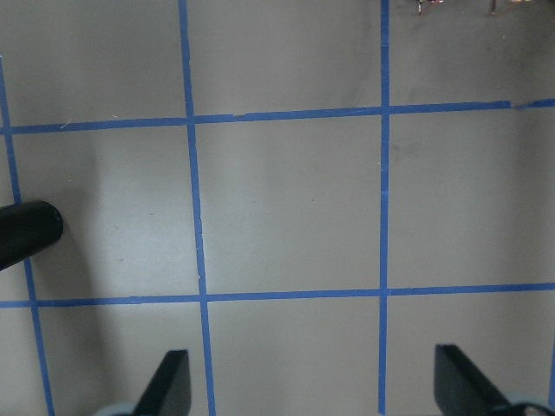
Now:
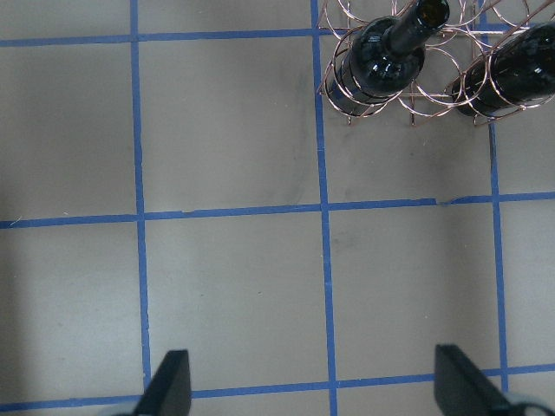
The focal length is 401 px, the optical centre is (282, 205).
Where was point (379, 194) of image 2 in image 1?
[447, 96]
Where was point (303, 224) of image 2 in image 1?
[360, 128]
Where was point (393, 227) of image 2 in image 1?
[459, 133]
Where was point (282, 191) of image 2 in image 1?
[339, 93]
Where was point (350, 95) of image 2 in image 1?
out of view
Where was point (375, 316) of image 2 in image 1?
[433, 227]
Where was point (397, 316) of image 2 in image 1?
[456, 228]
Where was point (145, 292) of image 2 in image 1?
[197, 197]
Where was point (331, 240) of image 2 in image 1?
[391, 147]
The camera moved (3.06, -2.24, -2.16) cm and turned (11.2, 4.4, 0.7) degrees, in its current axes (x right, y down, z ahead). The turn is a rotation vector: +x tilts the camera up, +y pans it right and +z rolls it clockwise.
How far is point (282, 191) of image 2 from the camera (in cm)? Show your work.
Same point in image 1: (339, 93)
Lens distortion: small
Corrected for the turn = (339, 93) rotated by (-11.2, -4.4, -0.7) degrees = (306, 174)
Parallax in x = 306 − 282 = 24 px
Pixels from centre = 306 − 282 = 24 px
Depth = (focal length × move right − pixels from centre × move ahead) / parallax = (401 × 3.06 − 24 × (-2.16)) / 24 = (1227.06 − (-51.84)) / 24 = 1278.9 / 24 = 53.3 cm
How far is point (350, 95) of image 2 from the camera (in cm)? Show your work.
Same point in image 1: out of view, so can't triangulate
Depth ≈ 44.4 cm
